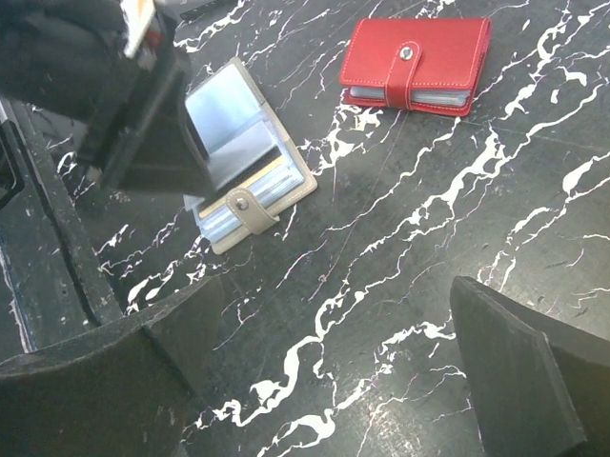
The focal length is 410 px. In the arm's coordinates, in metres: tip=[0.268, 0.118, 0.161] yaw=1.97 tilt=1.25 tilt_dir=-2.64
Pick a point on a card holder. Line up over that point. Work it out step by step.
Card holder: at (415, 57)
Going straight down, the gripper lands at: (396, 331)
Error right in the image ~ 0.033 m
Error up in the image ~ 0.192 m
Image right, in the arm's axes = (cos(yaw), sin(yaw)) = (cos(1.97), sin(1.97)) = (-0.389, 0.921)
Image up, in the arm's axes = (-sin(yaw), cos(yaw)) = (-0.921, -0.389)
Move = error right * image right + error up * image up = 0.033 * (-0.389, 0.921) + 0.192 * (-0.921, -0.389) = (-0.190, -0.044) m
Goal = tip + move = (0.268, 0.118) + (-0.190, -0.044) = (0.078, 0.074) m
Length of the move = sqrt((-0.190)**2 + (-0.044)**2) = 0.195 m
Lined up already (within 0.02 m)? 0.195 >= 0.02, so no
